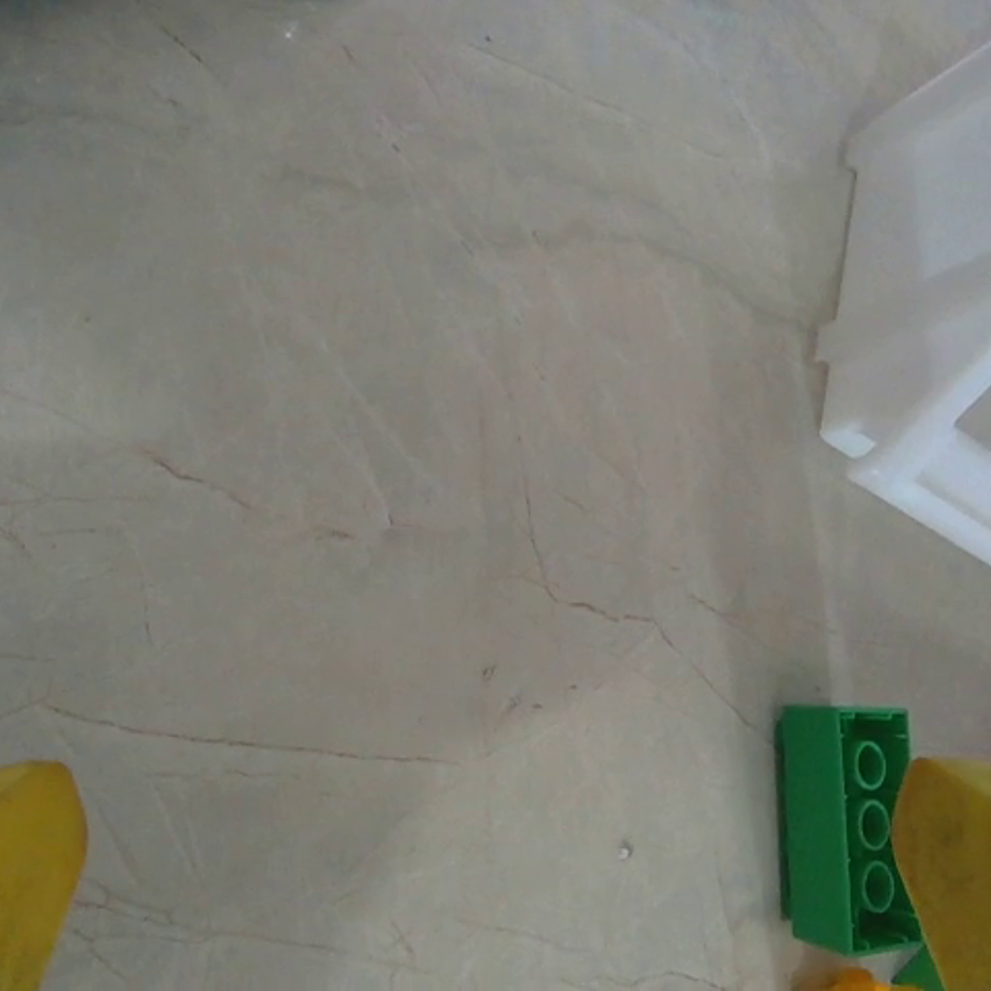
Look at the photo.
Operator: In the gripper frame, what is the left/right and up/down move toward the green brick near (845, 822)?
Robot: Right: 3.9 in, down: 4.0 in.
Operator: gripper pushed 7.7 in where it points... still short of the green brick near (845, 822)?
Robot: Nope.
